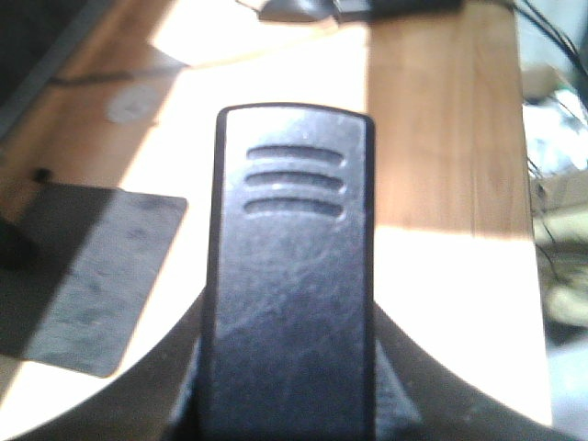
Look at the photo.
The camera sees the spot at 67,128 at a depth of 58.6 centimetres.
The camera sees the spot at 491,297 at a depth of 32.6 centimetres.
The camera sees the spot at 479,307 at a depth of 32.4 centimetres.
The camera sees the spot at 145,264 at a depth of 42.2 centimetres.
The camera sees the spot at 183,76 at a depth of 58.8 centimetres.
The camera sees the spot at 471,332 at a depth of 31.5 centimetres.
